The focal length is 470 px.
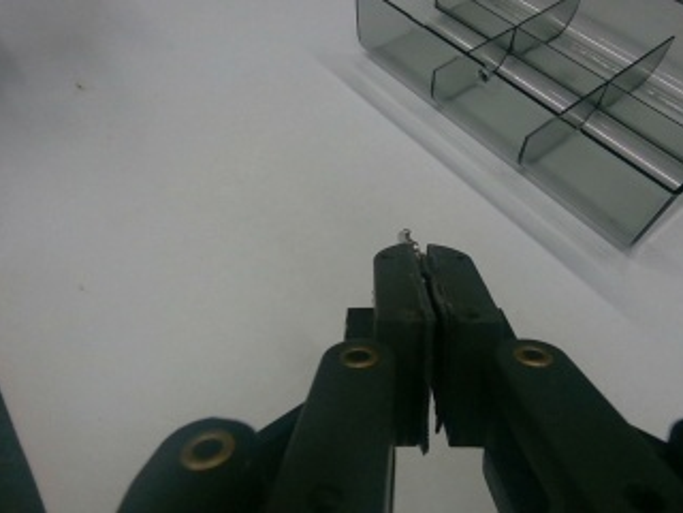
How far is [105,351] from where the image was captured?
18.3 cm

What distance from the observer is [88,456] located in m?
0.163

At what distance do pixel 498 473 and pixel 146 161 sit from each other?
0.720ft

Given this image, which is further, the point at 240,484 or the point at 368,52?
the point at 368,52

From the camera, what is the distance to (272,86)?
0.857ft

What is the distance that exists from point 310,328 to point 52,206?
0.137m

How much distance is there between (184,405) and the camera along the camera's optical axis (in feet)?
0.557

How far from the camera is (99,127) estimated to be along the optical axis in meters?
0.250

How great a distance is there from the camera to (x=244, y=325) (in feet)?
0.606

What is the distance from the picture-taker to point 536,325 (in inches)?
6.94

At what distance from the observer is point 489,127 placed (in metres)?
0.230

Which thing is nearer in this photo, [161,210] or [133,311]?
[133,311]

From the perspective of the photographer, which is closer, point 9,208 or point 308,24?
point 9,208

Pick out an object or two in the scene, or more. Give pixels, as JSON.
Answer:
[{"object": "tiny screw", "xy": [408, 236]}]

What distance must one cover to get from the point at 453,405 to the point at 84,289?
0.173 metres

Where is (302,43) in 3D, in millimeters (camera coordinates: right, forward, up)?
(-23, 281, 128)

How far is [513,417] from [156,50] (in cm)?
29.6

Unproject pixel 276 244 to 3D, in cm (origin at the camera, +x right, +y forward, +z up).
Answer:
(-2.8, 20.4, 0.5)
